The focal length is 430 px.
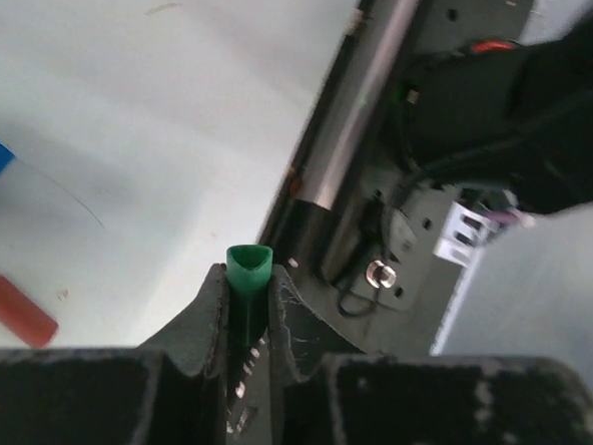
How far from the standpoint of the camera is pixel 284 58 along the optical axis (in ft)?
0.64

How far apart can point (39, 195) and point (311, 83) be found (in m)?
0.13

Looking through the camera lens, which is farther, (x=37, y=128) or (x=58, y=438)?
(x=37, y=128)

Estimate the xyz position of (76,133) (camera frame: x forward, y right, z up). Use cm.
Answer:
(15.4, -8.3, 3.3)

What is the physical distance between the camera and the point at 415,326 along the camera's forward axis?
10.22 inches

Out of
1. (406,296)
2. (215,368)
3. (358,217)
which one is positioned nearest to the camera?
(215,368)

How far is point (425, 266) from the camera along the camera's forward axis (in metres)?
0.25

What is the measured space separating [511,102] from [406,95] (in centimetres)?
5.6

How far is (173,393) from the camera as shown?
0.04m

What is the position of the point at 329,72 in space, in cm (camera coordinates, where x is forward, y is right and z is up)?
(20.8, 1.5, 7.2)

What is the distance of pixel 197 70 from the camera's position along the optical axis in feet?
0.57

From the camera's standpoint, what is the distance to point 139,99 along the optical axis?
0.538 feet

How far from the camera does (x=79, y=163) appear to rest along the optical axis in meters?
0.16

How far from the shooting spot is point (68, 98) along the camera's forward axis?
0.494 ft

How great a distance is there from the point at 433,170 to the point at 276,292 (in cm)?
12.3

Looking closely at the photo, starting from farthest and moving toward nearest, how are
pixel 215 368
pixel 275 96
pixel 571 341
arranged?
pixel 571 341, pixel 275 96, pixel 215 368

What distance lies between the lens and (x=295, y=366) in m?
0.07

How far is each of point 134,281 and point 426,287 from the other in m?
0.17

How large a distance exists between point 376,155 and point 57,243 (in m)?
0.15

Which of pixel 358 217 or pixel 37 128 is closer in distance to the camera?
pixel 37 128

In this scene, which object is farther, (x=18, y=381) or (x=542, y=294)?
(x=542, y=294)

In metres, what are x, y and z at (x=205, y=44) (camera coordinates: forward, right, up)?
(0.174, -0.038, 0.073)

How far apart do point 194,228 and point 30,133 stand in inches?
2.87
